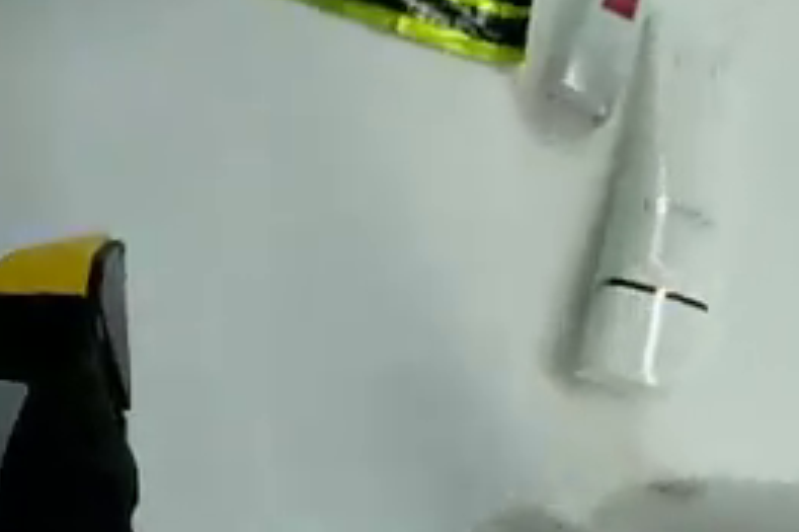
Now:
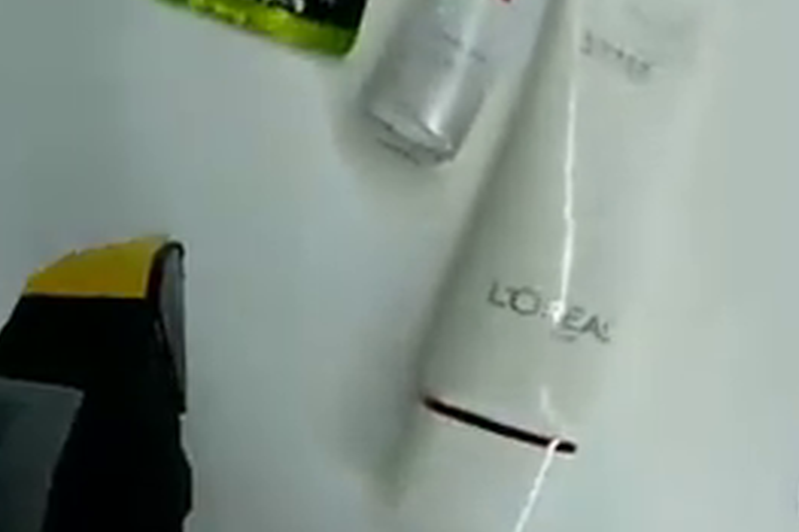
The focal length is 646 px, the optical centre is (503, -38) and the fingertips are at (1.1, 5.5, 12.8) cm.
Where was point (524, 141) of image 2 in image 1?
[642, 118]
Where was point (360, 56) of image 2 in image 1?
[531, 63]
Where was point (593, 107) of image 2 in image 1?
[684, 98]
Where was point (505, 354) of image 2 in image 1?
[659, 238]
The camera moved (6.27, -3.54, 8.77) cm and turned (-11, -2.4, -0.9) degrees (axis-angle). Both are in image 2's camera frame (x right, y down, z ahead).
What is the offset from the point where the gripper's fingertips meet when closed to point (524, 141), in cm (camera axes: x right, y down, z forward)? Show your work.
Same point in image 1: (642, 118)
Lens distortion: small
Corrected for the turn = (642, 118) rotated by (11, 2.4, 0.9) degrees = (665, -6)
Disparity in y = -6 - 141 = -147 px
Pixels from centre = -6 - (-38) = 32 px
Depth = (focal length * move down - pixels from centre * move ahead) / disparity = (646 * (-3.54) - 32 * 8.77) / (-147) = (-2286.84 - 280.64) / (-147) = -2567.48 / (-147) = 17.5 cm
Right of the camera: about 0.6 cm
Down from the camera: about 5.0 cm
Offset = (right, down, depth) - fingertips = (0.6, 5.0, 17.5) - (1.1, 5.5, 12.8) = (-0.5, -0.5, 4.7) cm
Between the fingers? no
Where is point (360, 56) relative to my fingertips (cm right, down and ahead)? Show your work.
Same point in image 1: (531, 63)
Lens distortion: small
Corrected for the turn = (531, 63) rotated by (11, 2.4, 0.9) degrees = (557, -61)
Disparity in x = 557 - 360 = 197 px
Pixels from centre = 557 - 503 = 54 px
Depth = (focal length * move right - pixels from centre * move ahead) / disparity = (646 * 6.27 - 54 * 8.77) / 197 = (4050.42 - 473.58) / 197 = 3576.84 / 197 = 18.2 cm
Right of the camera = (x - centre x) * depth / focal length = (360 - 503) * 18.2 / 646 = -4.0 cm
Down from the camera = (y - centre y) * depth / focal length = (56 - (-38)) * 18.2 / 646 = 2.6 cm
Offset = (right, down, depth) - fingertips = (-4.0, 2.6, 18.2) - (1.1, 5.5, 12.8) = (-5.1, -2.9, 5.4) cm
Between the fingers? no
